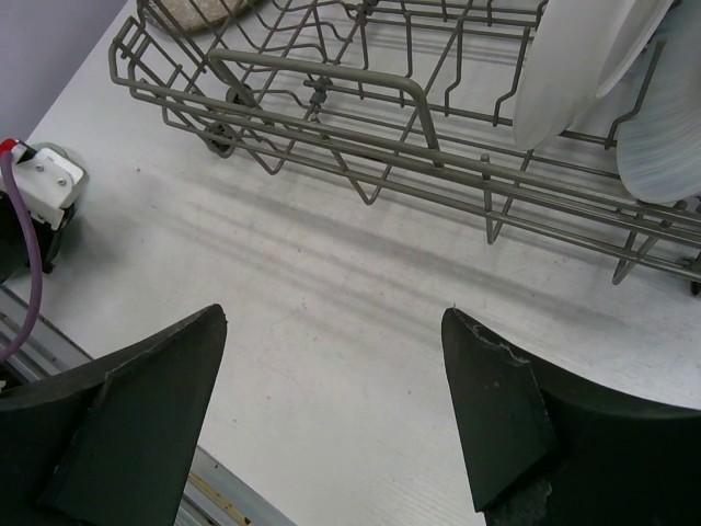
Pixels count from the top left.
Distance of the spot at (383, 326) from camera < 200mm? True or false?
false
What's the depth to the spot at (358, 450)?
~342mm
Check: the spot at (61, 403) nearer than 90mm to camera? True or false?
true
distance camera the spot at (266, 484)
~356mm
Tell me how far into the scene the spot at (575, 279) sits, measured from the camera.
~333mm
